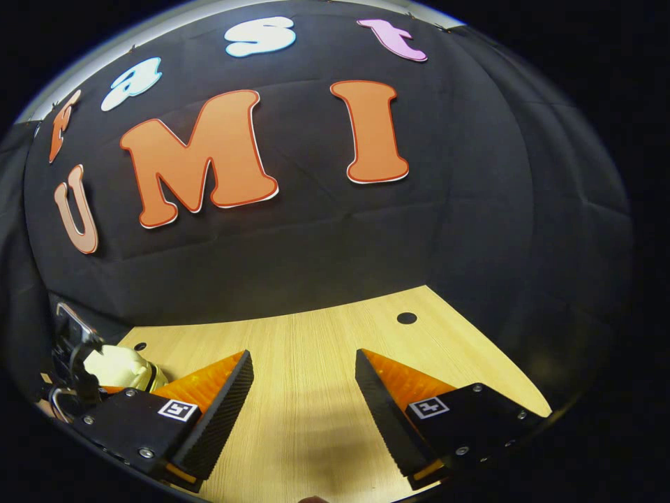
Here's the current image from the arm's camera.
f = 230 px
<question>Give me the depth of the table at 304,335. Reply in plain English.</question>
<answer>From the lens, the table at 304,335 is about 0.553 m away.</answer>
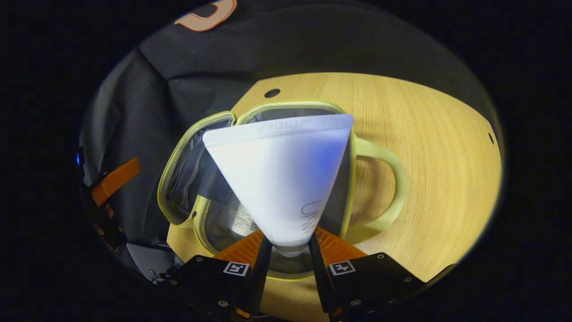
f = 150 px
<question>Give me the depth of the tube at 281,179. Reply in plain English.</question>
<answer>From the lens, the tube at 281,179 is about 0.066 m away.</answer>
